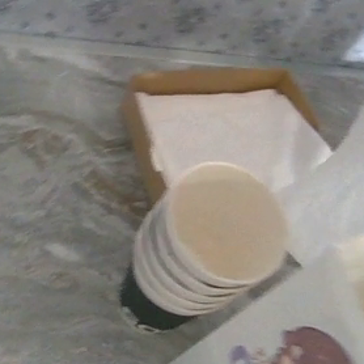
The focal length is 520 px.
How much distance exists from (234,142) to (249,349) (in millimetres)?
307

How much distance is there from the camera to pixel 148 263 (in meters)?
0.362

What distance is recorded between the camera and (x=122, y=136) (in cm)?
56.9

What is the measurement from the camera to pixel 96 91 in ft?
1.938

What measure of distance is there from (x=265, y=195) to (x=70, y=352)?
0.216 meters

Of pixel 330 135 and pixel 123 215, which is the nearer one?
pixel 123 215

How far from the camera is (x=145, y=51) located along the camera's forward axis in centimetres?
67.1

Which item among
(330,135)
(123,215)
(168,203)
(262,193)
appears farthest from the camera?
(330,135)

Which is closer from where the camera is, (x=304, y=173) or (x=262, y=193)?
(x=262, y=193)

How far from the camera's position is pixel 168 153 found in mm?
545

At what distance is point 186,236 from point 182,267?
2.0cm

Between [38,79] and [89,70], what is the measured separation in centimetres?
6.3

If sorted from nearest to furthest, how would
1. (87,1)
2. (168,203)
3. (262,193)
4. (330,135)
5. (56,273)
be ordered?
1. (168,203)
2. (262,193)
3. (56,273)
4. (87,1)
5. (330,135)

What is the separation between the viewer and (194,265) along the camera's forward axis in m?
0.317

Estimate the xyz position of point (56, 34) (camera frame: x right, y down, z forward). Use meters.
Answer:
(-0.155, -0.182, 0.632)

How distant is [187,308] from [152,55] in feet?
1.311

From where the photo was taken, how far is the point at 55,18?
0.611m

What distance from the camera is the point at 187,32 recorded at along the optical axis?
0.676 metres

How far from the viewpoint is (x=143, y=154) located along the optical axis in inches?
20.97

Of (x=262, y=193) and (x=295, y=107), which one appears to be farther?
(x=295, y=107)

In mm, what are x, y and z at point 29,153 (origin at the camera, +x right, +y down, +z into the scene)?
(-154, -28, 518)

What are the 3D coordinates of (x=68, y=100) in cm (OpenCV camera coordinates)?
(-12.6, -9.1, 57.0)

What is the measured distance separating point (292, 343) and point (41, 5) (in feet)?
1.587
